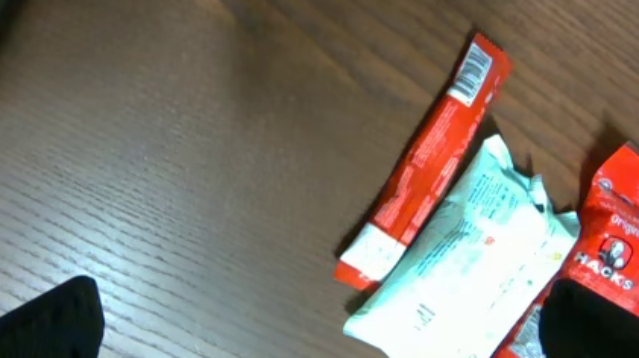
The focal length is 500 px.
> What lateral offset do the fingertips have to make up to be aligned with the red snack pouch at [413, 191]?
a: 5.3 cm to the left
b: 5.3 cm to the right
b
> how far forward must the claw go to be level with the red snack pouch at [413, 191]
a: 29.7 cm
b: 8.2 cm
c: 56.5 cm
d: 15.6 cm
d
